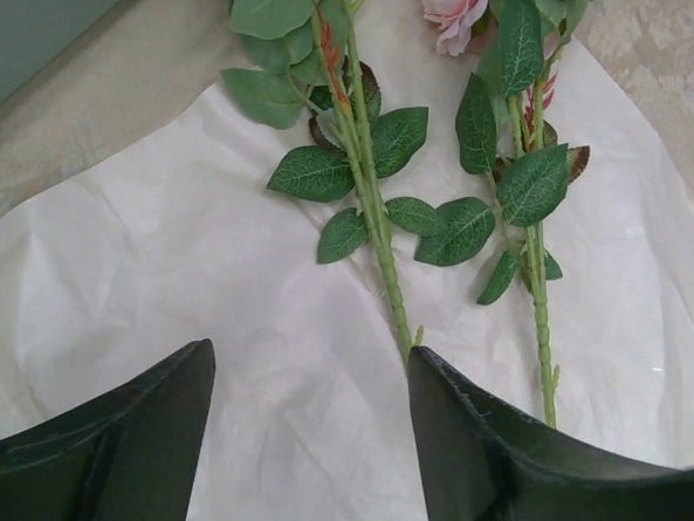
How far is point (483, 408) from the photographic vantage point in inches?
3.72

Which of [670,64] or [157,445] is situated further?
[670,64]

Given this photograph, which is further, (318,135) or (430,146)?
(430,146)

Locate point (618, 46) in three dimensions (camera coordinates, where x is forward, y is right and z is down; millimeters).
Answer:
(309, 164, -129)

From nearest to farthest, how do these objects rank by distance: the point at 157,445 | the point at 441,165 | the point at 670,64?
the point at 157,445 → the point at 441,165 → the point at 670,64

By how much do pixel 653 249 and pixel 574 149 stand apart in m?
0.08

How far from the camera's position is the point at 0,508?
0.166 feet

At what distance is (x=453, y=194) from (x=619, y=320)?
114 mm

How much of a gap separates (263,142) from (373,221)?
6.4 centimetres

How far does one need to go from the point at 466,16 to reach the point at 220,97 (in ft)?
0.40

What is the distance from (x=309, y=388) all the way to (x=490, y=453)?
0.524ft

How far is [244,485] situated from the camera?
21.2 centimetres

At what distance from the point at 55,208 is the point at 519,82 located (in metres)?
0.21

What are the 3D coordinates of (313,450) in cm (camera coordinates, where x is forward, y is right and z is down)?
(22.1, -1.5, 8.4)

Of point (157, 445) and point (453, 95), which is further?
point (453, 95)

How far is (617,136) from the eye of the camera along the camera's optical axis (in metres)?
0.29

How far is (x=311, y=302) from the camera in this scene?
232 millimetres

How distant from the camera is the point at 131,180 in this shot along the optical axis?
22.2 cm

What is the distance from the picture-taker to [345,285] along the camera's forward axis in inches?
9.33

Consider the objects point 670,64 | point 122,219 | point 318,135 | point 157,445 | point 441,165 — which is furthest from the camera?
point 670,64

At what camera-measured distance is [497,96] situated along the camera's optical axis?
241mm

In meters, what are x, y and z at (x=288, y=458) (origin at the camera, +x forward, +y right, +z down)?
(0.218, -0.026, 0.087)

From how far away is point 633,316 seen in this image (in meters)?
0.27
